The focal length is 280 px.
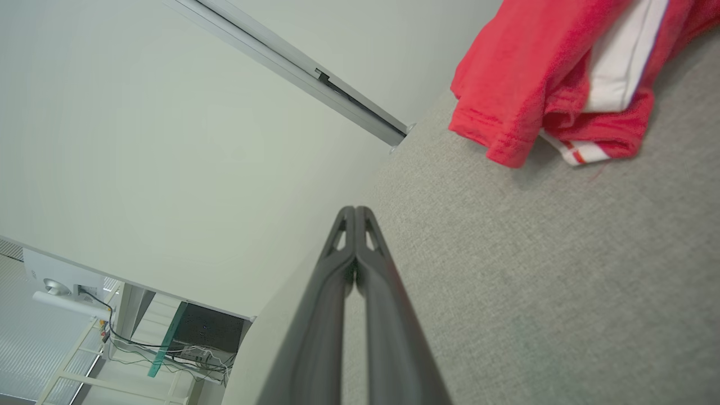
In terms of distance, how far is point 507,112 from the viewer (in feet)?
0.577

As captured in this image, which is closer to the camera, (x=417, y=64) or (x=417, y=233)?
(x=417, y=233)

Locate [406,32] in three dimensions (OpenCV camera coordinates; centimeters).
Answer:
(10.0, -34.7, 57.1)

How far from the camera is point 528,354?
13.9cm

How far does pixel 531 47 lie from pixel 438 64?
19.49 inches

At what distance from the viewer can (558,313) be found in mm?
135

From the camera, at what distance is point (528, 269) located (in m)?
0.156

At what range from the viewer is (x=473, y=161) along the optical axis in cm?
23.7

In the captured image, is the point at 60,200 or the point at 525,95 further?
the point at 60,200

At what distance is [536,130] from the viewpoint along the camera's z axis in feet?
0.505

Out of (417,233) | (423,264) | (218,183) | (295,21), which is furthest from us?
(218,183)

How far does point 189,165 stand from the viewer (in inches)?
29.90

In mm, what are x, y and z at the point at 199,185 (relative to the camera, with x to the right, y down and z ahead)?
(-461, -39, 795)

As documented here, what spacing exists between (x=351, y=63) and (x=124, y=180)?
2.423 feet

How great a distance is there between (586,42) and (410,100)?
0.548 metres

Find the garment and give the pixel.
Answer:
[534, 72]

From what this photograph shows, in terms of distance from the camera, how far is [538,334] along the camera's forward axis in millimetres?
139

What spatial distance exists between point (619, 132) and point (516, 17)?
0.122 m
